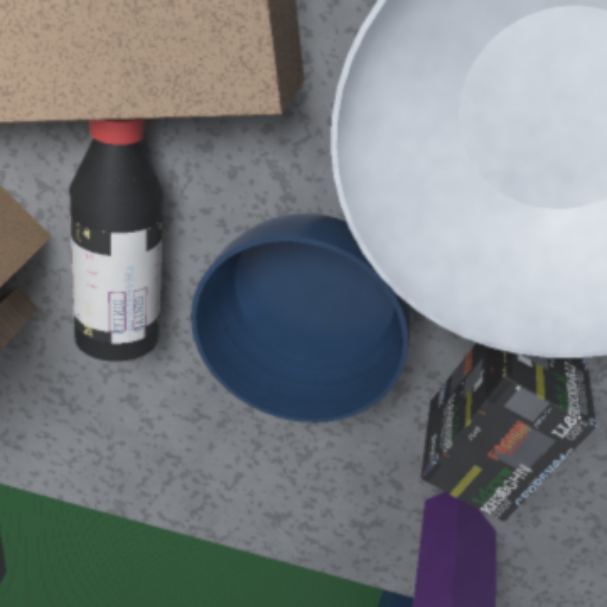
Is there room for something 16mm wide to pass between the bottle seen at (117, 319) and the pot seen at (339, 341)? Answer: Yes
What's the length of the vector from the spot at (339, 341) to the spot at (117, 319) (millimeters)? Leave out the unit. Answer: 145
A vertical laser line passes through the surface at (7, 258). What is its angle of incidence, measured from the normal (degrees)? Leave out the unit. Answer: 90
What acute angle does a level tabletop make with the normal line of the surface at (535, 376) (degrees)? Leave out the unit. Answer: 0
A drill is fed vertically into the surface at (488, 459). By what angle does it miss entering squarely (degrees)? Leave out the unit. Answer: 0
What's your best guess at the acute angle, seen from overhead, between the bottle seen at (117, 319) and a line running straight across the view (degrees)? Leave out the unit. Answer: 83
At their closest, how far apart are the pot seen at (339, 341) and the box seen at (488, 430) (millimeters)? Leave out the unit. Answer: 42
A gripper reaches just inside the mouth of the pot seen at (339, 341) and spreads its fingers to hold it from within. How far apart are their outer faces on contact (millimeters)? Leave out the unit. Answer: 126
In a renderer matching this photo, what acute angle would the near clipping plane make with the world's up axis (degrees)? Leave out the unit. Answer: 57
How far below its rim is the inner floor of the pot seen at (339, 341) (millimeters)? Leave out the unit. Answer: 52
